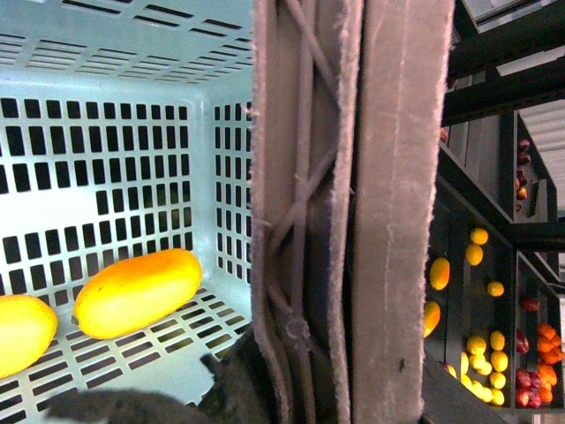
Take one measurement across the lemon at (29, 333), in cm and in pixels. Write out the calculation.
True size ≈ 5.0 cm
Edges: (29, 295), (29, 367)
Size in pixels = 367 - 295 = 72 px
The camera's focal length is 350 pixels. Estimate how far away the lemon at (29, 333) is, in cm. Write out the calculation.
Depth = focal length · true size / size in pixels = 350 · 5.0 / 72 = 24.3 cm
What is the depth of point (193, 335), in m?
0.299
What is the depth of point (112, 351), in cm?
27.4
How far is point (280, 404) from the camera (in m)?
0.076
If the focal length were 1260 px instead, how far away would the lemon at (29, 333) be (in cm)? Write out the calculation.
Depth = focal length · true size / size in pixels = 1260 · 5.0 / 72 = 87.5 cm
